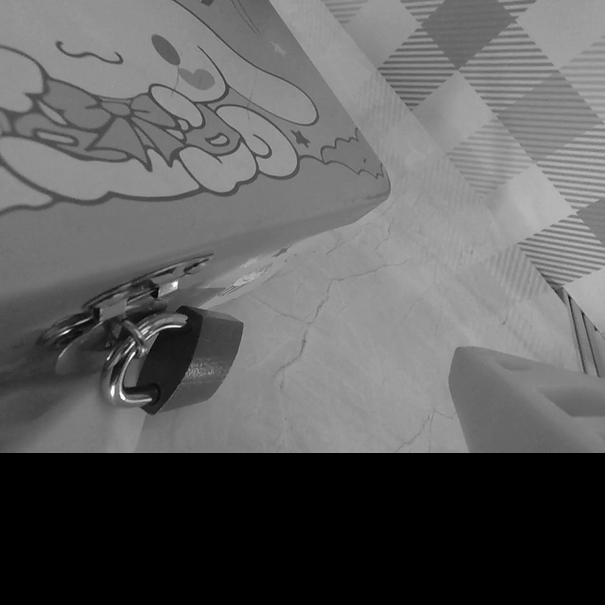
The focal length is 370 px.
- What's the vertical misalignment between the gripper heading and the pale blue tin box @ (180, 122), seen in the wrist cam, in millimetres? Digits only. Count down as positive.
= -59
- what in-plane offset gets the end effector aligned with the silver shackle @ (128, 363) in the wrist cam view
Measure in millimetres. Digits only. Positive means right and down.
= [-34, -16]
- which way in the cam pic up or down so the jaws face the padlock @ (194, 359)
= up
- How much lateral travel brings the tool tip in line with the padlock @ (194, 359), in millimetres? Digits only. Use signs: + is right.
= -23
